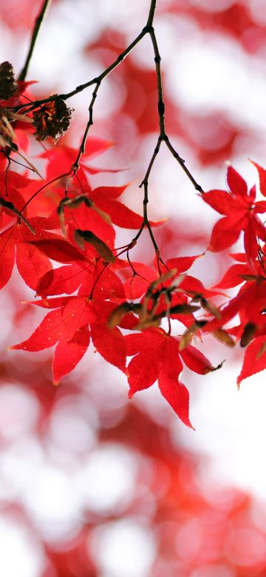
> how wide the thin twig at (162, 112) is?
2 mm
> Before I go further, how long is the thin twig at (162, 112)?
76 mm
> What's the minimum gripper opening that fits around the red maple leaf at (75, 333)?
52 mm
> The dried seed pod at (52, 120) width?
15 mm
